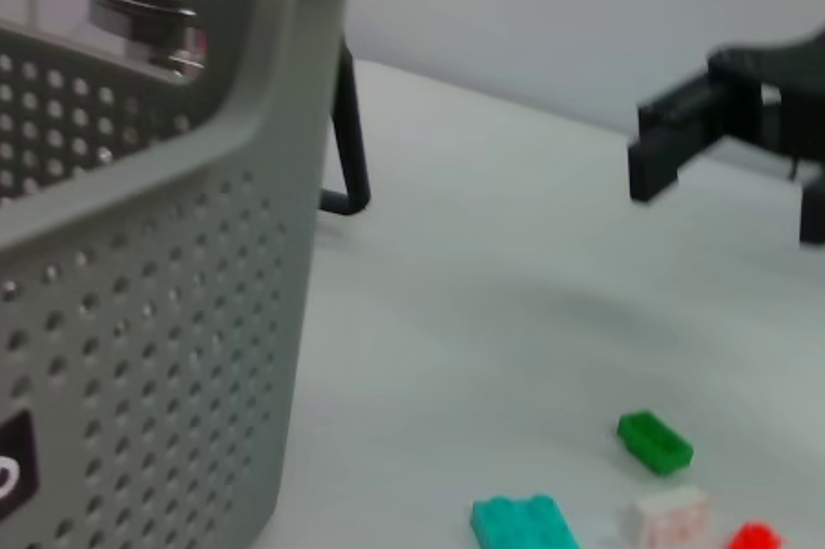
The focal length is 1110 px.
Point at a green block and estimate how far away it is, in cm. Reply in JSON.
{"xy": [643, 433], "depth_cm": 45.7}
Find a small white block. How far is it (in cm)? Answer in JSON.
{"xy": [670, 517], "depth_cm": 41.1}
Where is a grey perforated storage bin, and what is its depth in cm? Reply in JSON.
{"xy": [139, 205], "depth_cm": 23.0}
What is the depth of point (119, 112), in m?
0.370
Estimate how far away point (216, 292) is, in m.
0.276
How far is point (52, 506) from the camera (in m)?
0.236
